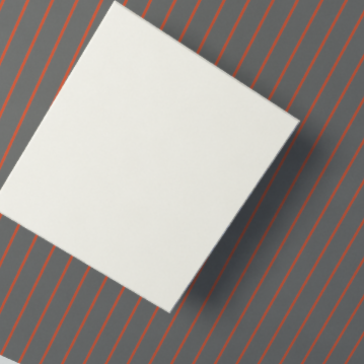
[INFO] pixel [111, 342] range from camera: 30.9 centimeters
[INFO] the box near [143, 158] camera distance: 24.2 centimeters
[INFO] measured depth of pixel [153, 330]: 31.1 centimeters
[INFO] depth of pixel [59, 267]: 29.9 centimeters
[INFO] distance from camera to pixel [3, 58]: 27.8 centimeters
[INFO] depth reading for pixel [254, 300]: 31.4 centimeters
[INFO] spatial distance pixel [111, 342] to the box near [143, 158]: 11.7 centimeters
